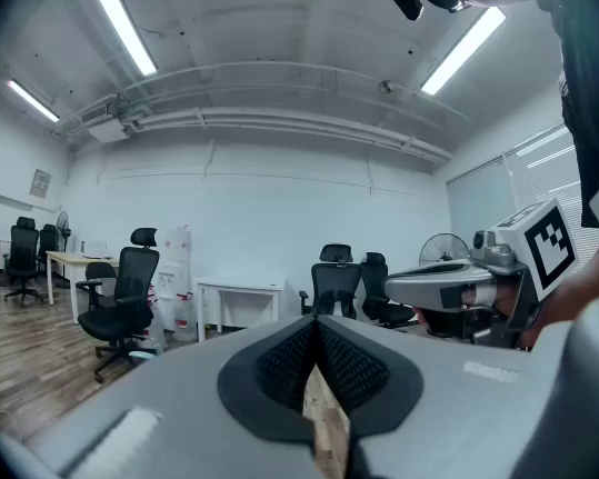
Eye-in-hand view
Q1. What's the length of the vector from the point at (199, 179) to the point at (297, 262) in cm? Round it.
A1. roughly 179 cm

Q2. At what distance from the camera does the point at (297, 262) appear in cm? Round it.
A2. About 212 cm from the camera.

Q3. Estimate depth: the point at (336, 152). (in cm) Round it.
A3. The point at (336, 152) sits about 234 cm away.

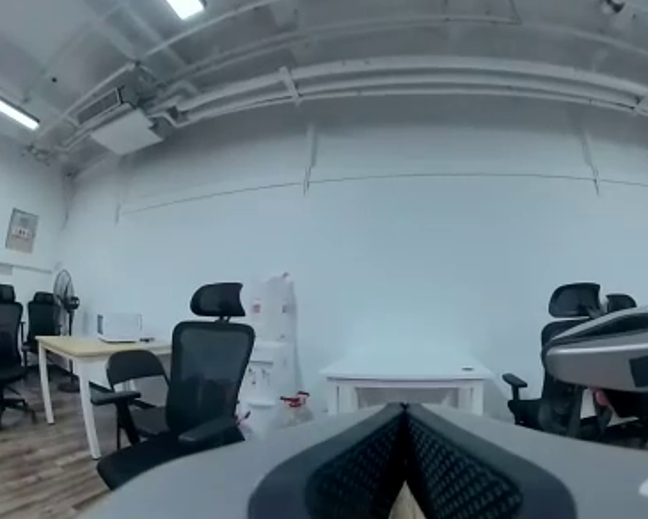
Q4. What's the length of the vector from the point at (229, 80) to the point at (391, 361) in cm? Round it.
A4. roughly 302 cm

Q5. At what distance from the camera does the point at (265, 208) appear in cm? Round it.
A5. About 231 cm from the camera.

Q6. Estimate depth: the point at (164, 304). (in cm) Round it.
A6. The point at (164, 304) sits about 250 cm away.

